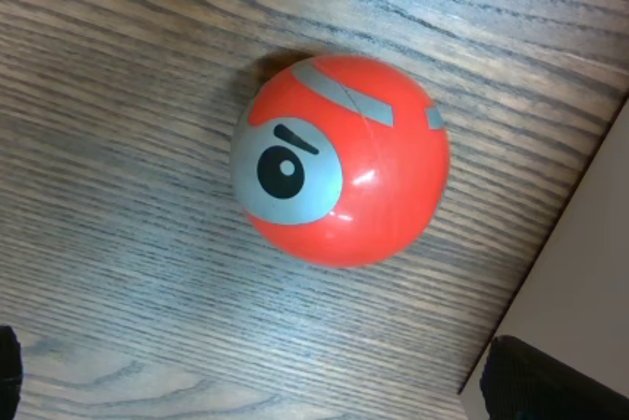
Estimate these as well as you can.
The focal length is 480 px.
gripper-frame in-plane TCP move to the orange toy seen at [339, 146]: 2.0 cm to the right and 3.3 cm up
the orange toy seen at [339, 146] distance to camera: 10.7 cm
